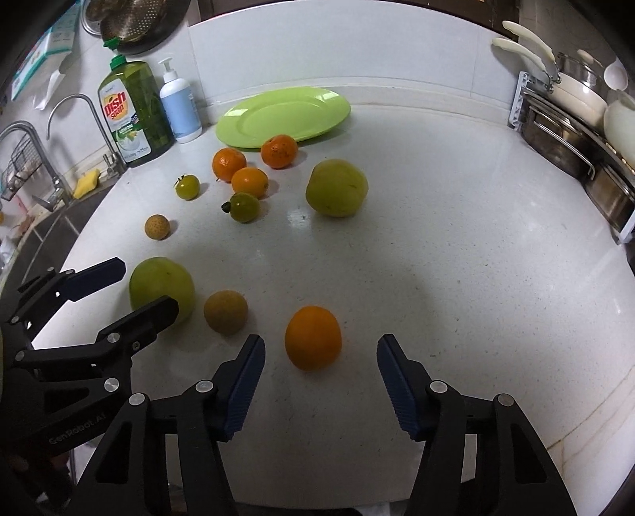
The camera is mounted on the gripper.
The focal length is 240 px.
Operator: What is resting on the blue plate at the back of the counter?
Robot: The plate is green rather than blue, and it looks empty.
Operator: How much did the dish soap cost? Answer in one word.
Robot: Unknown
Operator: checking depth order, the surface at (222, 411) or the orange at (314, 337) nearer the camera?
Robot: surface at (222, 411)
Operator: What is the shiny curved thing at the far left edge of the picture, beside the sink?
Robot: It is a metal faucet.
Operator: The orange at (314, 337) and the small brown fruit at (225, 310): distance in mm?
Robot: 58
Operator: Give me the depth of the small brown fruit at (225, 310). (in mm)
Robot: 138
